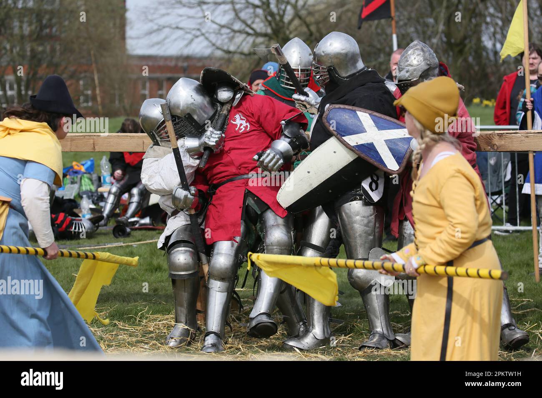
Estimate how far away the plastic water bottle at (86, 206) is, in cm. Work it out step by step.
Edges: (84, 194), (87, 218)
Actual span ~ 37.8 cm
Apparent span = sqrt((87 - 84)**2 + (218 - 194)**2) = 24 px
Focal length ~ 690 px
Depth = focal length * actual span / apparent span = 690 * 37.8 / 24 = 1086.7 cm
